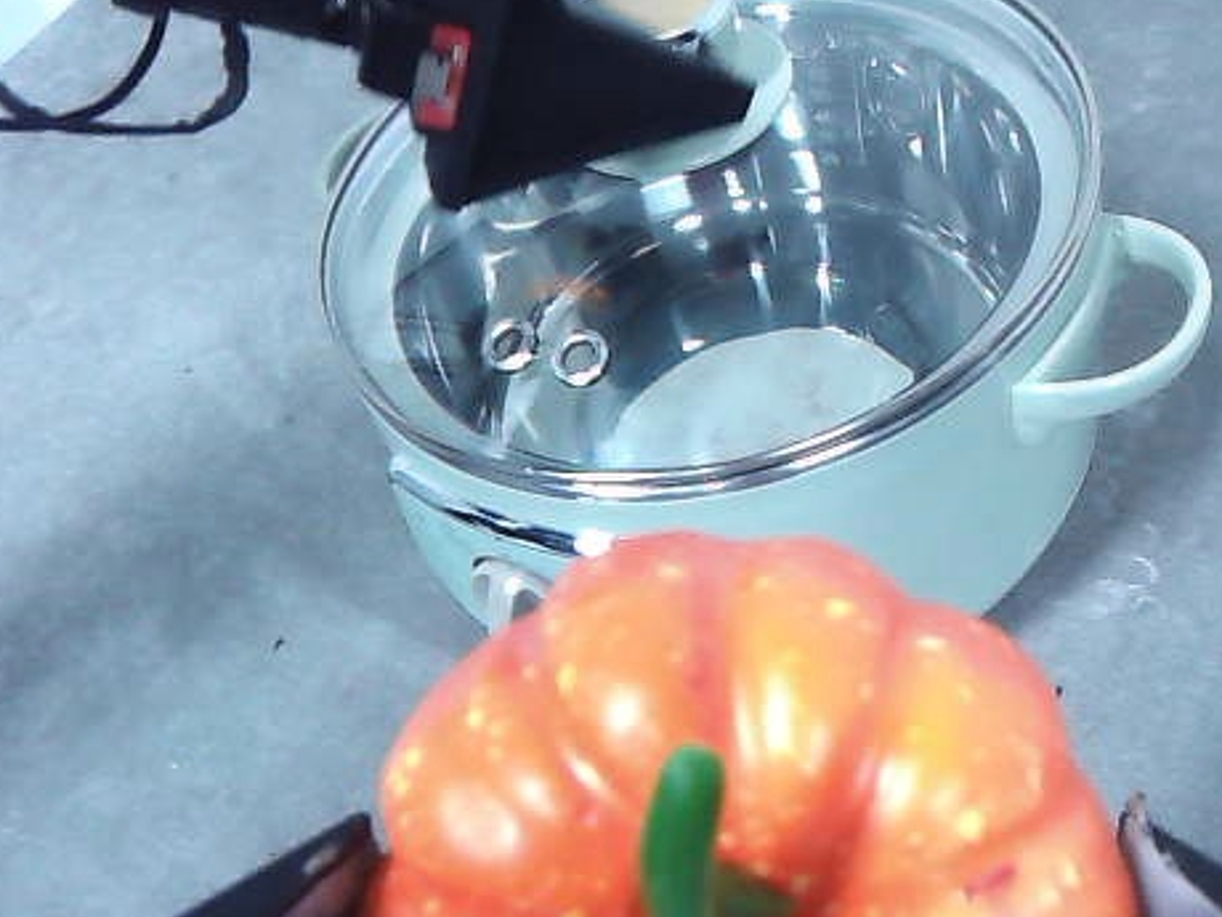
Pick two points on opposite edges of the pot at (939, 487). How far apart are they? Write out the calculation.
Actual span ≈ 26.9 cm
Edge pixels: (325, 313), (1210, 284)
Span in pixels = √((1210 − 325)² + (313 − 284)²) = 885 px
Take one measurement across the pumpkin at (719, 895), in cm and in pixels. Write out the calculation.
Actual span ≈ 6.6 cm
Edge pixels: (370, 895), (1133, 895)
Span in pixels = 1133 − 370 = 763 px
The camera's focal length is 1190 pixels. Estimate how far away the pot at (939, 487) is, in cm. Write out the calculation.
Depth = focal length × actual span / span in pixels = 1190 × 26.9 / 885 = 36.2 cm
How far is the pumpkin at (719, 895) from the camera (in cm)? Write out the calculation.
Depth = focal length × actual span / span in pixels = 1190 × 6.6 / 763 = 10.3 cm
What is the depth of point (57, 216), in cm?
67.0
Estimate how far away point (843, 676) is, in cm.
10.4
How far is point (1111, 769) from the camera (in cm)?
39.0
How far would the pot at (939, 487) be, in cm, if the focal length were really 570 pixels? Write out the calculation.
Depth = focal length × actual span / span in pixels = 570 × 26.9 / 885 = 17.3 cm
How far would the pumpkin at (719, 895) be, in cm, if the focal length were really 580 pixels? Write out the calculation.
Depth = focal length × actual span / span in pixels = 580 × 6.6 / 763 = 5.0 cm
